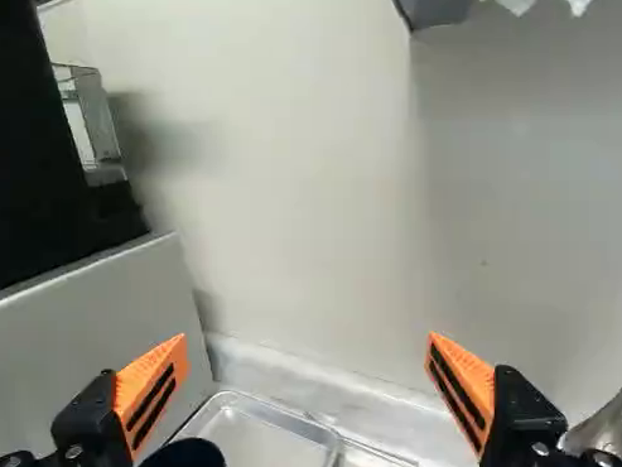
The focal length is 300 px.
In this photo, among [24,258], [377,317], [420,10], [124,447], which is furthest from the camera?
[377,317]

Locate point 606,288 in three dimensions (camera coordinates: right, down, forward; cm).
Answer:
(28.9, 5.4, 29.2)

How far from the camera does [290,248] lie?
429 mm

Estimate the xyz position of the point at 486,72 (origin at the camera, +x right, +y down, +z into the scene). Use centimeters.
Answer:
(15.5, -14.1, 28.9)

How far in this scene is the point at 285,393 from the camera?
0.480 meters

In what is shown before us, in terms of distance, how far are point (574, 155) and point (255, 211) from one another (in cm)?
35.1

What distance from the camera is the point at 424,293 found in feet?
1.208

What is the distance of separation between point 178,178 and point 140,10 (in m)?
0.212

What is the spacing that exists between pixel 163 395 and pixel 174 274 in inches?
11.37

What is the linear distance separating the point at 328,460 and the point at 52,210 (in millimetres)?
452

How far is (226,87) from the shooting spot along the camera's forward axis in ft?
1.308

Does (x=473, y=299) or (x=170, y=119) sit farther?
(x=170, y=119)

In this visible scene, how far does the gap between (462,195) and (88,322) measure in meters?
0.414

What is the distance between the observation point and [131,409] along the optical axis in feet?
0.371

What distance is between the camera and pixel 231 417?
1.575 feet

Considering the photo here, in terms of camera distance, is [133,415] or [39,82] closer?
[133,415]

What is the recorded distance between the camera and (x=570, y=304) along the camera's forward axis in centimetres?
30.8

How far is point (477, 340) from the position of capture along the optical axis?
357 millimetres

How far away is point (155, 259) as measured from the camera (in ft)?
1.241

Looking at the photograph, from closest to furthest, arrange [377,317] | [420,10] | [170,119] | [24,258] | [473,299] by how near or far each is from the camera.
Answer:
[420,10] < [24,258] < [473,299] < [377,317] < [170,119]

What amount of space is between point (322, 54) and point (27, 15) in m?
0.274

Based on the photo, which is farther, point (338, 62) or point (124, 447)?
point (338, 62)

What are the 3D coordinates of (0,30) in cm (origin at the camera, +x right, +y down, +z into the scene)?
(-26.5, -17.3, 26.3)
